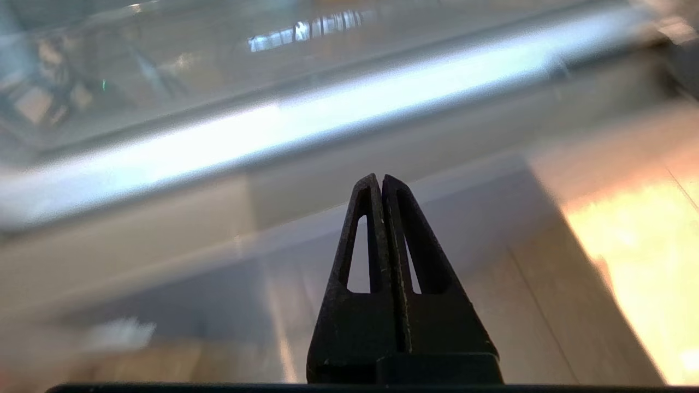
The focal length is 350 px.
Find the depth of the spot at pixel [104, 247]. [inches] ~9.8in
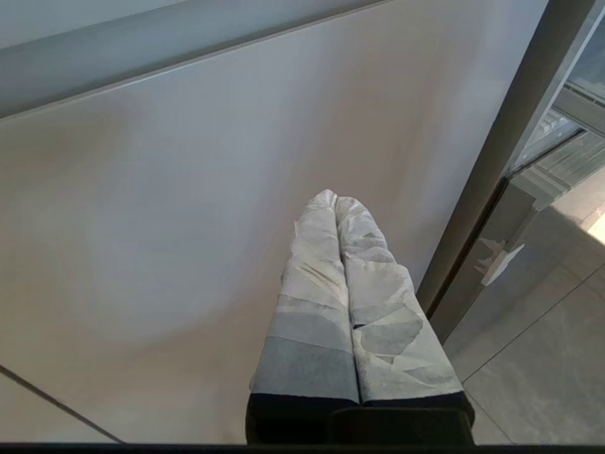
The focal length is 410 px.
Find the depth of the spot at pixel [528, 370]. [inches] ~45.3in
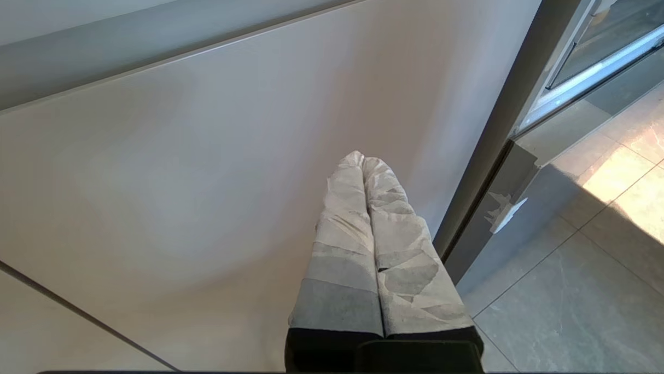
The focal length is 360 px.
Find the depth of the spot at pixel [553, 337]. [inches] ~43.2in
